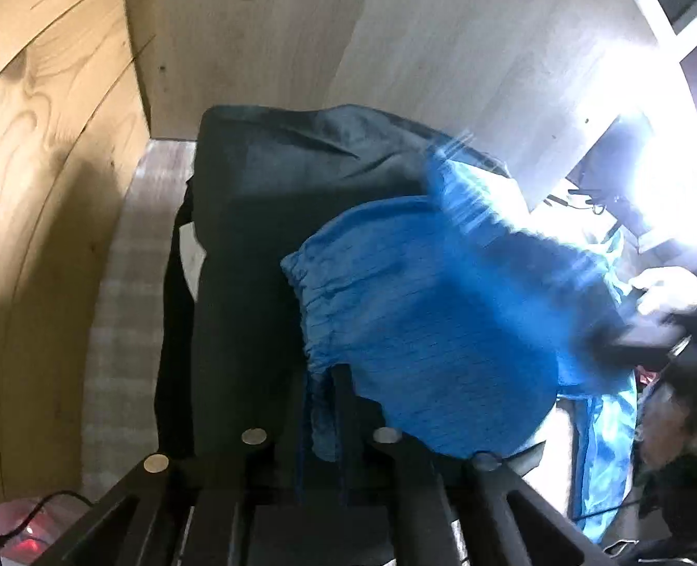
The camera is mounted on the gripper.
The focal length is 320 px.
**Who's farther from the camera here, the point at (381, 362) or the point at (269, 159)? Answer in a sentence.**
Comparing the point at (381, 362) with the point at (269, 159), the object at greater depth is the point at (269, 159).

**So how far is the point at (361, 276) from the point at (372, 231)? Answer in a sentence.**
The point at (361, 276) and the point at (372, 231) sit about 2.3 cm from each other.

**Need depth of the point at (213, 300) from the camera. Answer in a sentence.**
The estimated depth of the point at (213, 300) from the camera is 13.0 cm.

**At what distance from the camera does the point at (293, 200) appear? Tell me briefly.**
The depth of the point at (293, 200) is 15.6 cm.

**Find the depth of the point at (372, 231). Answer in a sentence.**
The distance from the camera to the point at (372, 231) comes out to 14.3 cm.

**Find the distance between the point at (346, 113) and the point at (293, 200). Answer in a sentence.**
Going straight from the point at (346, 113) to the point at (293, 200) covers 8.6 cm.

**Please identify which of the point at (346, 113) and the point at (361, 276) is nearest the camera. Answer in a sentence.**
Of the point at (346, 113) and the point at (361, 276), the lower depth value goes to the point at (361, 276).

